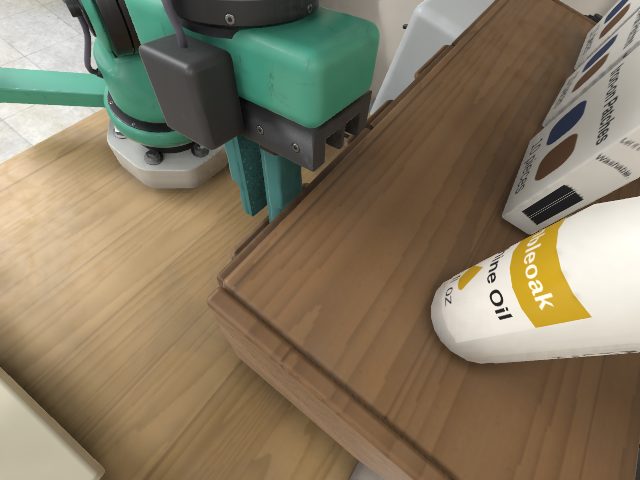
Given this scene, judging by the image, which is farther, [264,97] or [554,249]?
[264,97]

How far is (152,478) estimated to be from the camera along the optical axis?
12.91 inches

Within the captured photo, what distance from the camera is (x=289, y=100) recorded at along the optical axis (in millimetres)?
115

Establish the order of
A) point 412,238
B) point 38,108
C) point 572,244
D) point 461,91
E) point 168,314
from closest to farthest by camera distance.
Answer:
1. point 572,244
2. point 412,238
3. point 461,91
4. point 168,314
5. point 38,108

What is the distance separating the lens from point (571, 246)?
8.0cm

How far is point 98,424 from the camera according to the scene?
338 mm

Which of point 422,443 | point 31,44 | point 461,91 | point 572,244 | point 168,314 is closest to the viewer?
point 572,244

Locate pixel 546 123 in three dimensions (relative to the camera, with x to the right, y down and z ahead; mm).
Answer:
(164, -84, 220)

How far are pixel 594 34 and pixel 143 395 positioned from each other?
593 mm

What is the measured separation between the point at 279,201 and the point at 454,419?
0.144 m

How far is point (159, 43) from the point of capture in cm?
11.8

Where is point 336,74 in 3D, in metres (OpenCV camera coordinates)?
(0.006, -0.060, 0.111)

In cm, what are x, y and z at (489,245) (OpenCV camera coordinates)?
(9.4, 0.3, 16.9)

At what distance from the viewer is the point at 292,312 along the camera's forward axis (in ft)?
0.434

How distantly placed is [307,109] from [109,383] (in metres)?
0.404

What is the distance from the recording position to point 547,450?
129 mm

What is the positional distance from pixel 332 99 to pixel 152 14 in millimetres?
90

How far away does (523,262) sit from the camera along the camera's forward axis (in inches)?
3.70

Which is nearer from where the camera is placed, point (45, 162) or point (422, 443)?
point (422, 443)

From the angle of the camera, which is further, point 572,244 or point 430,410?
point 430,410

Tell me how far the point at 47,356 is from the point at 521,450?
46.3 cm

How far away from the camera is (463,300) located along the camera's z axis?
119 mm

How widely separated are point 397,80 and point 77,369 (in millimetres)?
781
